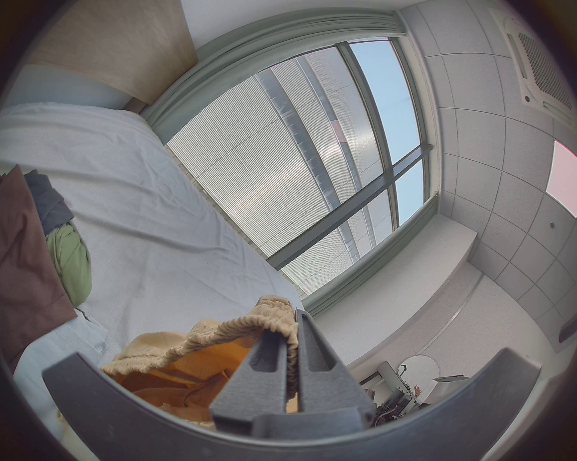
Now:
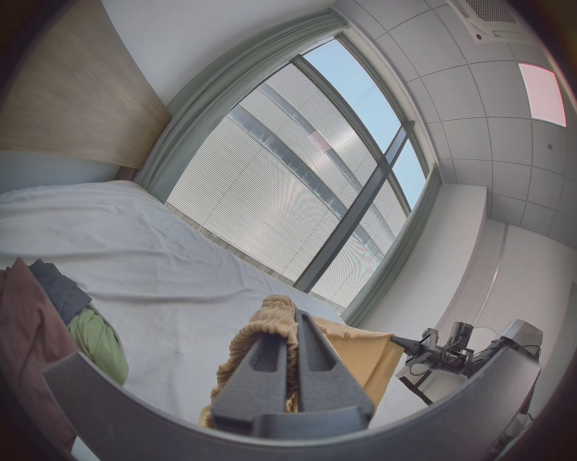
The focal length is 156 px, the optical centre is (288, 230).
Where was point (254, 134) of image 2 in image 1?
[274, 103]
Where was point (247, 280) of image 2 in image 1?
[224, 240]
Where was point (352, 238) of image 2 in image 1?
[335, 233]
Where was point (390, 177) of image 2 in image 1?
[390, 189]
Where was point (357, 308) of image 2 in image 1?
[318, 299]
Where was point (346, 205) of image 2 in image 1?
[341, 201]
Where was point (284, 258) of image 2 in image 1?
[265, 233]
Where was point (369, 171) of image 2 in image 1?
[373, 176]
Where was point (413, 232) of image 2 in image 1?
[393, 247]
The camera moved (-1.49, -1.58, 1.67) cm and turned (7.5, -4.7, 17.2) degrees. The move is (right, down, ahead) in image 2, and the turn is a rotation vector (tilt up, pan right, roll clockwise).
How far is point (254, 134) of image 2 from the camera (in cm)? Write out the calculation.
Match in image 1: (274, 103)
Lens distortion: too large to triangulate
Estimated depth ≈ 104.3 cm
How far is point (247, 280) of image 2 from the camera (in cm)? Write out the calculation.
Match in image 1: (224, 240)
Lens distortion: small
With the camera's turn undone = (224, 240) rotated by (-7.5, 4.7, -17.2) degrees = (246, 277)
Parallax in y = 277 − 280 = -3 px, too small to triangulate
Estimated depth ≈ 81.2 cm
